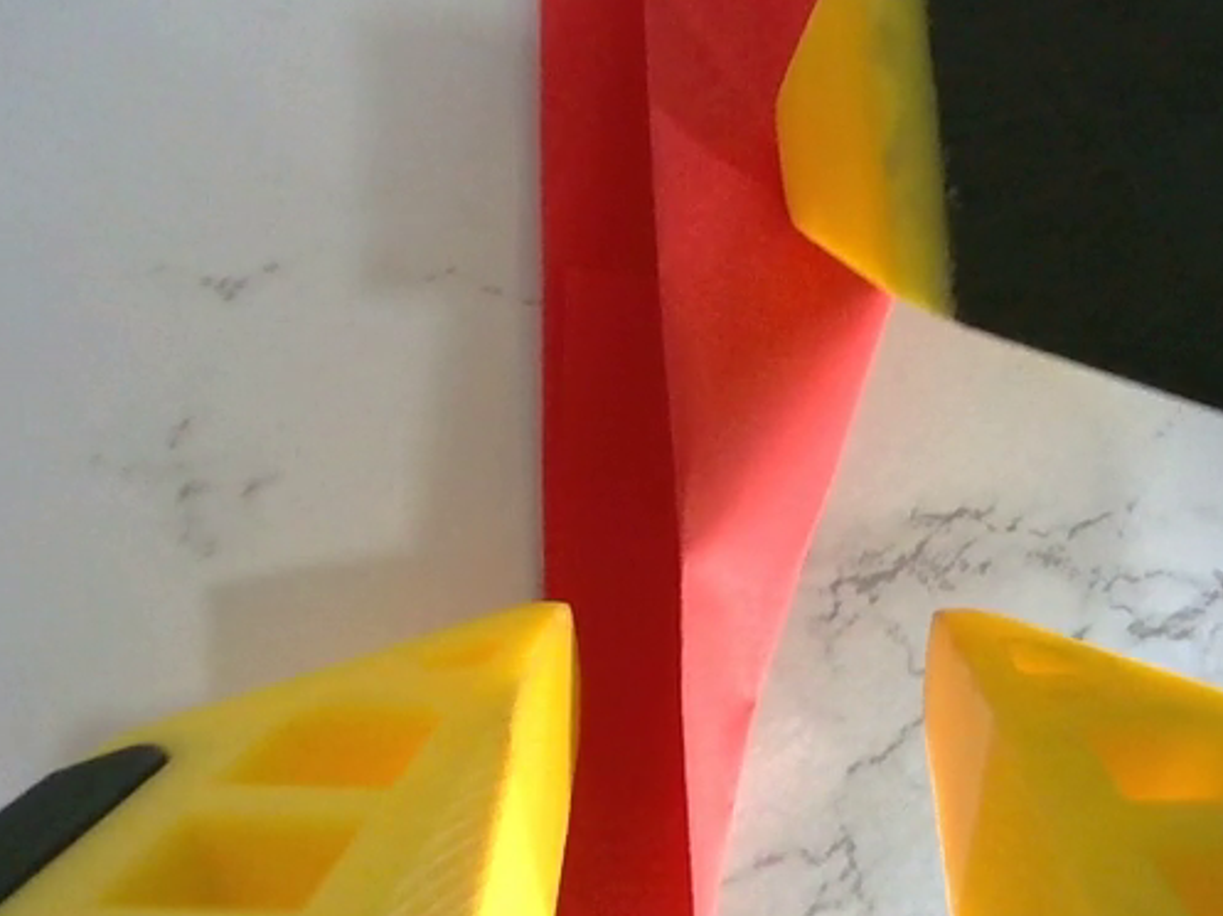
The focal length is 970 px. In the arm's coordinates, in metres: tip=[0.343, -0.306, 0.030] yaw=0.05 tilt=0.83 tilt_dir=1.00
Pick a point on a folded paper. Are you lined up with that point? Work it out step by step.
Folded paper: at (613, 264)
Spot straight below the gripper: (670, 632)
Offset right in the image: about -0.009 m
Offset up in the image: about 0.041 m
Image right, in the arm's axes = (cos(yaw), sin(yaw)) = (cos(0.05), sin(0.05)) = (0.999, 0.050)
Image up, in the arm's axes = (-sin(yaw), cos(yaw)) = (-0.050, 0.999)
Move = offset right * image right + offset up * image up = -0.009 * (0.999, 0.050) + 0.041 * (-0.050, 0.999) = (-0.011, 0.041) m
New position = tip + move = (0.343, -0.306) + (-0.011, 0.041) = (0.332, -0.265) m
Distance to move = sqrt((-0.011)^2 + 0.041^2) = 0.042 m
Lined up (within 0.02 m)? 0.042 >= 0.02, so no
